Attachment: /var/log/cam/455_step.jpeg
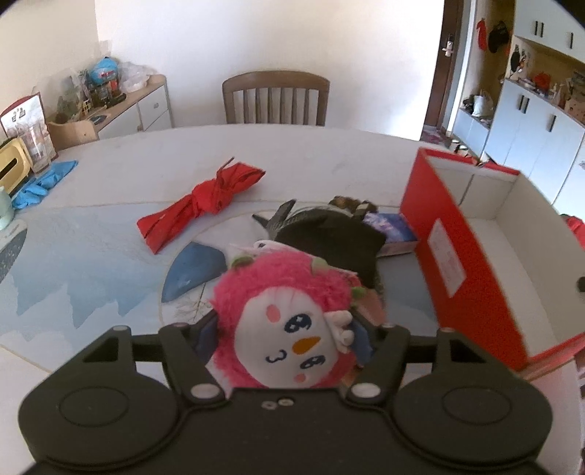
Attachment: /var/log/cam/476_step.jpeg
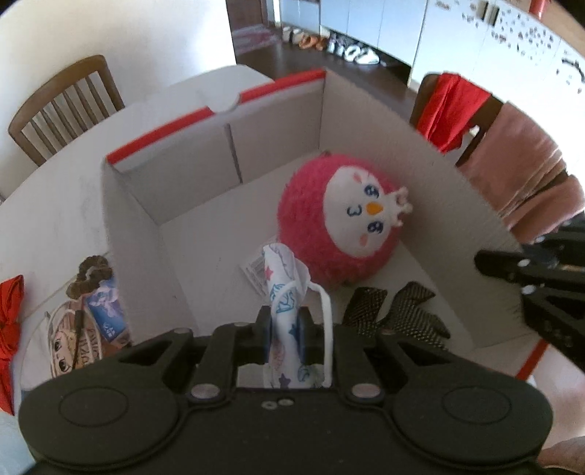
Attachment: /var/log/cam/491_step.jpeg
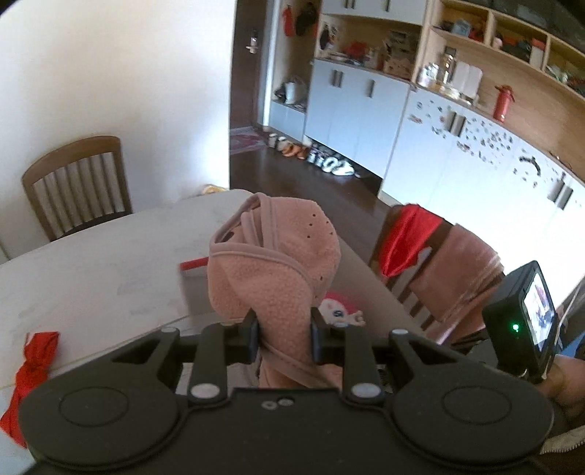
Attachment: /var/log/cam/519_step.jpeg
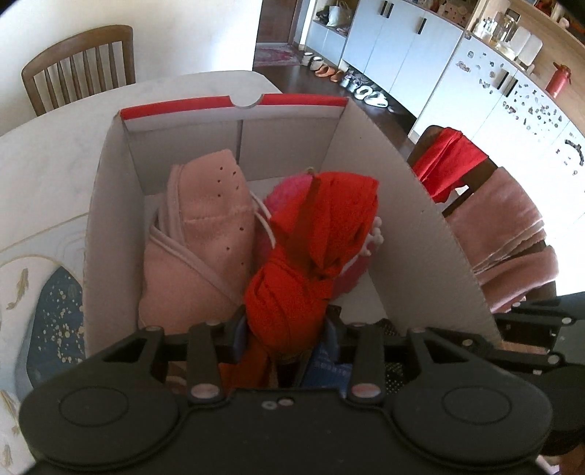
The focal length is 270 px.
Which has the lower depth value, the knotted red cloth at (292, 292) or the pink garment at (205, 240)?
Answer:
knotted red cloth
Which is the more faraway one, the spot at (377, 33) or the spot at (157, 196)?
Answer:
spot at (377, 33)
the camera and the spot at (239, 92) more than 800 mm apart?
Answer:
no
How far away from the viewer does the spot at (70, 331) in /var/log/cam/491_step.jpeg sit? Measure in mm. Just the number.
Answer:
268
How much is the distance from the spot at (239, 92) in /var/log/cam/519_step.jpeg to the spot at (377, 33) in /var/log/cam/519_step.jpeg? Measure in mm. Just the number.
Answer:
1764
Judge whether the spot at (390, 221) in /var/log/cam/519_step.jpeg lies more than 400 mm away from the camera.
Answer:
no
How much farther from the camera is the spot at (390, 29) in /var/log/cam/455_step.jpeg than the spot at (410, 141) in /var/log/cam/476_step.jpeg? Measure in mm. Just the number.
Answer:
626
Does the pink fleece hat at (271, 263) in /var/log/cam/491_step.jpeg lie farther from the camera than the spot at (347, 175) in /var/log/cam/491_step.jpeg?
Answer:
no
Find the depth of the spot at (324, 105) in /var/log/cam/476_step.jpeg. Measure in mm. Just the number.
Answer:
211
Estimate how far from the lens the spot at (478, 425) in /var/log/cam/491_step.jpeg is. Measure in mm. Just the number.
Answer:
39
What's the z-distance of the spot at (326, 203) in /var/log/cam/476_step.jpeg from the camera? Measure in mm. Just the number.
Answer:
155
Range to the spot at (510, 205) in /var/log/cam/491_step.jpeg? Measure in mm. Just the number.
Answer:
1083
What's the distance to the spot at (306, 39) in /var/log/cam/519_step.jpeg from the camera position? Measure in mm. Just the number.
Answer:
2007
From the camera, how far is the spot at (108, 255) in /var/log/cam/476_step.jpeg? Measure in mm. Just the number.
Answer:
226
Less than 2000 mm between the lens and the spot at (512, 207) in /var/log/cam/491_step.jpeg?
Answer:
yes
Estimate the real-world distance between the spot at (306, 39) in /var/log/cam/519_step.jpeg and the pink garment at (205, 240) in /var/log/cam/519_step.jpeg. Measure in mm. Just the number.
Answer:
2697
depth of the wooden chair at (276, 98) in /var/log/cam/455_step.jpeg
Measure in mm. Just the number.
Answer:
946
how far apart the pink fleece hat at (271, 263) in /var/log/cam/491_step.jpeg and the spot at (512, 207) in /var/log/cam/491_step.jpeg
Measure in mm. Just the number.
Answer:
1542
